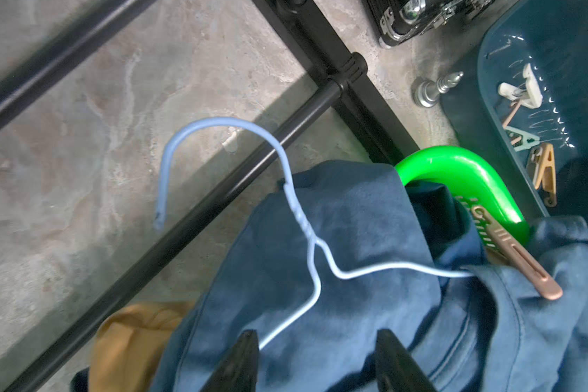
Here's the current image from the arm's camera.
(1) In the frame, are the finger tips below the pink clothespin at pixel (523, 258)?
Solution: yes
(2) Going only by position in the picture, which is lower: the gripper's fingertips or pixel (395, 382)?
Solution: pixel (395, 382)
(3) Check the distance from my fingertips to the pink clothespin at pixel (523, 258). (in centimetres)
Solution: 17.4
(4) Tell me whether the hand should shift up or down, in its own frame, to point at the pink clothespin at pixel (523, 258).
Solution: down
